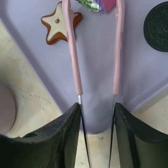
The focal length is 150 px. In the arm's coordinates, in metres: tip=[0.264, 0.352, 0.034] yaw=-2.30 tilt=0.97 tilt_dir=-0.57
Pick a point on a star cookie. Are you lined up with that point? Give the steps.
Star cookie: pixel (59, 23)
Where the gripper would land, going straight down: (102, 105)
Gap right in the picture ≈ -0.046 m
Gap up in the picture ≈ 0.090 m
Picture right, in the arm's axes = (cos(yaw), sin(yaw)) = (cos(-2.30), sin(-2.30)) = (-0.666, -0.746)
Picture up, in the arm's axes = (-sin(yaw), cos(yaw)) = (0.746, -0.666)
Move = gap right · picture right + gap up · picture up = -0.046 · (-0.666, -0.746) + 0.090 · (0.746, -0.666) = (0.098, -0.026) m
New position = tip + move = (0.264, 0.352) + (0.098, -0.026) = (0.362, 0.326) m
Distance to move = √(0.098² + (-0.026)²) = 0.101 m
Lined up (within 0.02 m)? 0.101 ≥ 0.02, so no
